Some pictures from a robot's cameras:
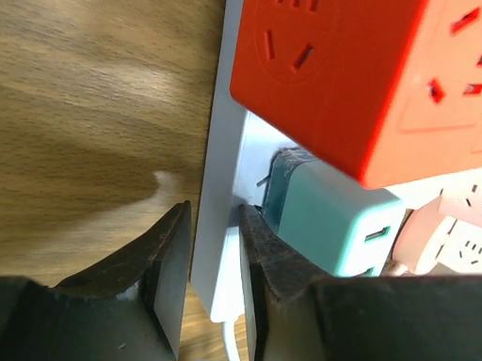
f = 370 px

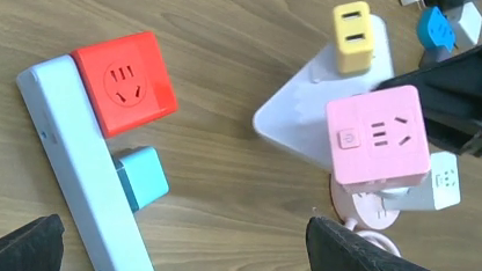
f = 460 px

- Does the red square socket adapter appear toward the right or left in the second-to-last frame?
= right
